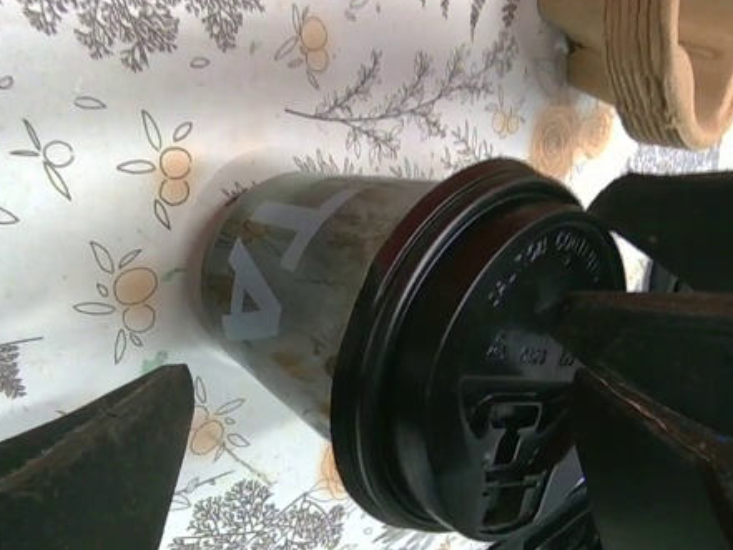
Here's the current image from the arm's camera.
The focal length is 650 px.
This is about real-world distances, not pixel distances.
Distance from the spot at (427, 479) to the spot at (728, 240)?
Best guess: 119mm.
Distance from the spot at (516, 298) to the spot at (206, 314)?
Best guess: 104mm.
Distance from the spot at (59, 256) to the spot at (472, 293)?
Best guess: 111mm.
